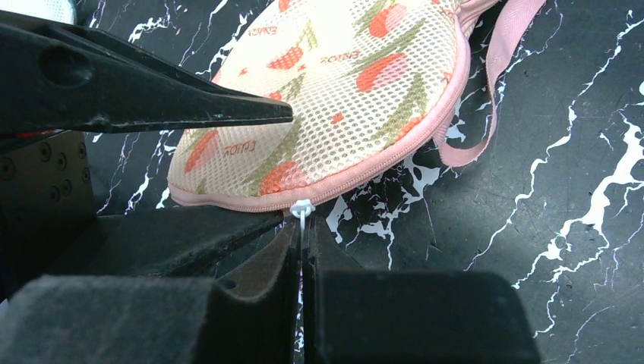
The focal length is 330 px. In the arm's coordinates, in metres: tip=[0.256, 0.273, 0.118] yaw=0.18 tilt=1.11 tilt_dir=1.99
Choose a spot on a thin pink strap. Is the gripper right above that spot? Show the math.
Thin pink strap: at (510, 24)
Going straight down, the gripper lands at: (368, 230)
Offset right in the image ≈ 0.104 m
Offset up in the image ≈ 0.130 m
Image right, in the arm's axes = (cos(yaw), sin(yaw)) = (cos(0.18), sin(0.18)) = (0.984, 0.179)
Image up, in the arm's axes = (-sin(yaw), cos(yaw)) = (-0.179, 0.984)
Move = offset right · image right + offset up · image up = 0.104 · (0.984, 0.179) + 0.130 · (-0.179, 0.984) = (0.079, 0.147) m
New position = tip + move = (0.256, 0.273) + (0.079, 0.147) = (0.335, 0.420) m
Distance to move = √(0.079² + 0.147²) = 0.167 m
Lined up (within 0.02 m)? 0.167 ≥ 0.02, so no
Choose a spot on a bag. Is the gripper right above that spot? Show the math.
Bag: at (361, 60)
Going straight down, the gripper lands at: (368, 230)
Offset right in the image ≈ 0.025 m (as if seen from straight overhead; perspective puts the point's pixel left of the landing spot)
Offset up in the image ≈ 0.082 m
Image right, in the arm's axes = (cos(yaw), sin(yaw)) = (cos(0.18), sin(0.18)) = (0.984, 0.179)
Image up, in the arm's axes = (-sin(yaw), cos(yaw)) = (-0.179, 0.984)
Move = offset right · image right + offset up · image up = 0.025 · (0.984, 0.179) + 0.082 · (-0.179, 0.984) = (0.010, 0.085) m
New position = tip + move = (0.256, 0.273) + (0.010, 0.085) = (0.266, 0.358) m
Distance to move = √(0.010² + 0.085²) = 0.086 m
Lined up (within 0.02 m)? 0.086 ≥ 0.02, so no
